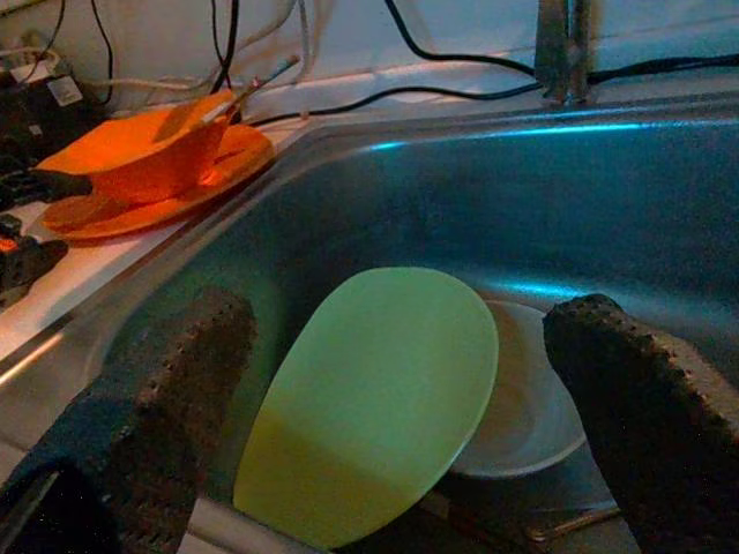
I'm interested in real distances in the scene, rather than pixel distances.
<question>Calculate the distance from point (366, 488) to point (416, 74).</question>
<answer>15.6 in</answer>
<question>Who's farther from the camera here, point (366, 488) or point (97, 403)?</question>
<answer>Point (366, 488)</answer>
<question>Checking: how far is point (252, 256) from my camera right now?</question>
<answer>15.4 in</answer>
